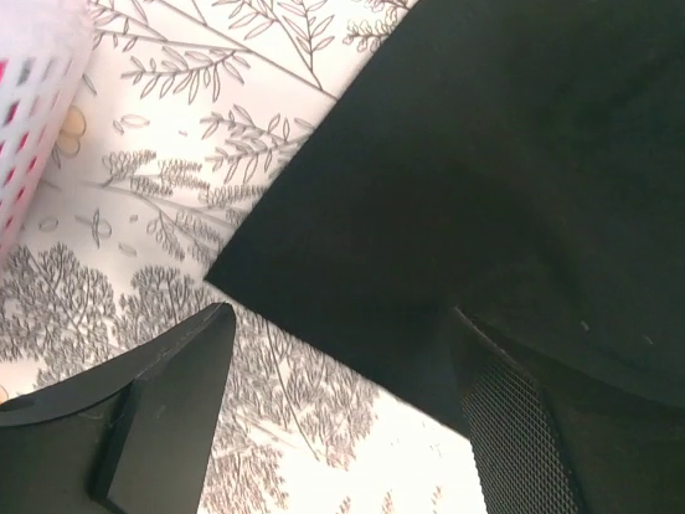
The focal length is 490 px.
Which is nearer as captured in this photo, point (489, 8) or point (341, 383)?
point (489, 8)

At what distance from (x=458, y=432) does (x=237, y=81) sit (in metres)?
0.147

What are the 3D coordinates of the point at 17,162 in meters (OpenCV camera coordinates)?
(-0.087, -0.026, 0.130)

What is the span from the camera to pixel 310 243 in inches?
6.52

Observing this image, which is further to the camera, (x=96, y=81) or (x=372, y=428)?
(x=372, y=428)

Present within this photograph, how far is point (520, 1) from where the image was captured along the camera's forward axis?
141mm

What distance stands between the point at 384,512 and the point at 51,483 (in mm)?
162

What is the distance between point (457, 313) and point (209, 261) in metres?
0.086

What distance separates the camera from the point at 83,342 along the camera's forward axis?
0.597 feet

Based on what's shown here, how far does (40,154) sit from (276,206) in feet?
0.237

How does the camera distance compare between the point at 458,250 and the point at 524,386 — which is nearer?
the point at 524,386

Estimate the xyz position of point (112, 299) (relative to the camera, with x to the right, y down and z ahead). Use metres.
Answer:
(-0.084, 0.016, 0.176)

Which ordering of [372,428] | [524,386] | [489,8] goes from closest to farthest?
1. [524,386]
2. [489,8]
3. [372,428]

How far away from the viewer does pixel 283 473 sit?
0.193 metres

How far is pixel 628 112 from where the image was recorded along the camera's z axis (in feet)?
0.483

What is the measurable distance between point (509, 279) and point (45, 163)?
15.6cm

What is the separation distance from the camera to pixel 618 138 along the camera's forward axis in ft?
0.491

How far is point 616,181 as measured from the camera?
15.3 centimetres

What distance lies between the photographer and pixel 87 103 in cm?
15.7

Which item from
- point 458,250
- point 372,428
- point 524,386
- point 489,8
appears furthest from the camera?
point 372,428

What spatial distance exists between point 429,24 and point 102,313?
15.0 centimetres

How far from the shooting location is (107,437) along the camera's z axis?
75mm

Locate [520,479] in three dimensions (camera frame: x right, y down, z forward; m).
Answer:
(0.033, 0.042, 0.090)
